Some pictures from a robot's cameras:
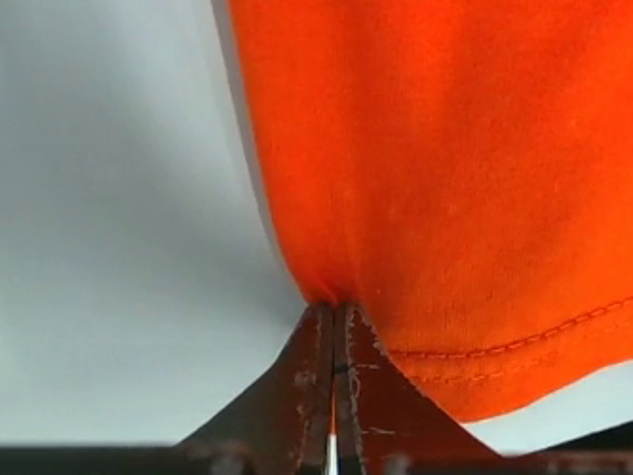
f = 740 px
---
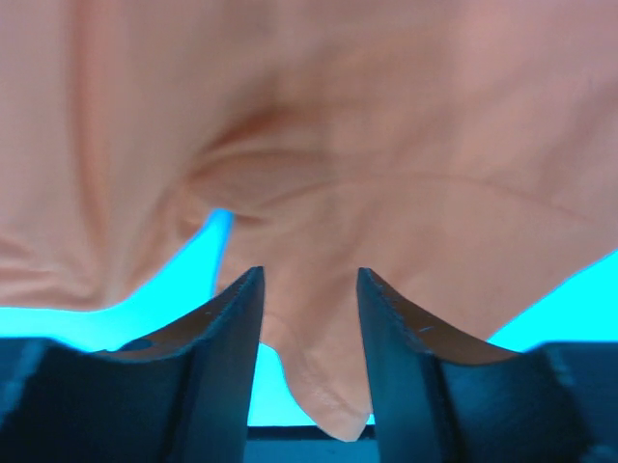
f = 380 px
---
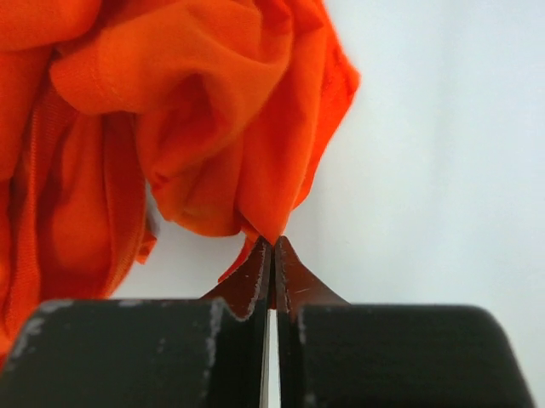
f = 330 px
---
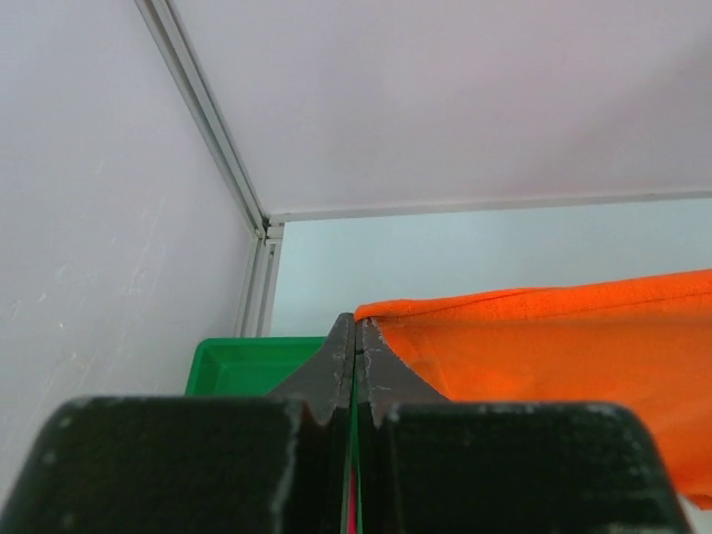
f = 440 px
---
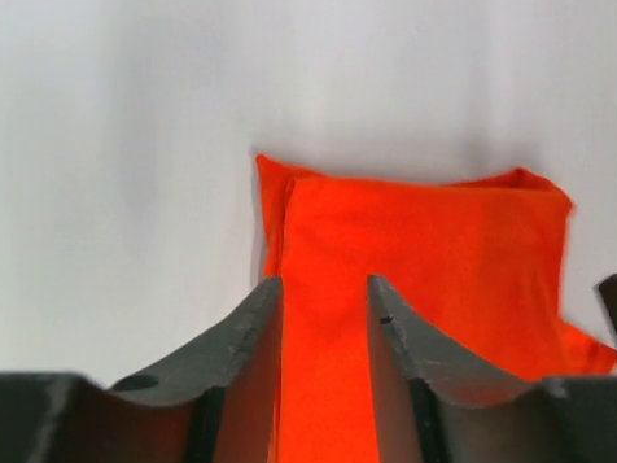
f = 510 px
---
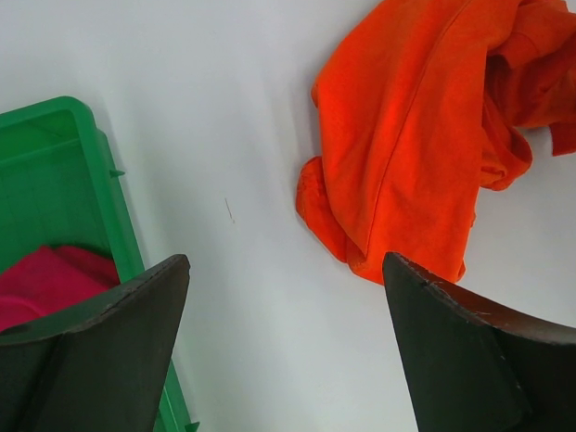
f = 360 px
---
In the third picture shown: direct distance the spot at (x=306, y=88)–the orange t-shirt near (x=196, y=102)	0.047m.
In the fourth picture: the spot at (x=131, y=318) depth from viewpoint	0.472m.
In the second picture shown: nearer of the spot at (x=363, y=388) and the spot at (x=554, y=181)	The spot at (x=554, y=181).
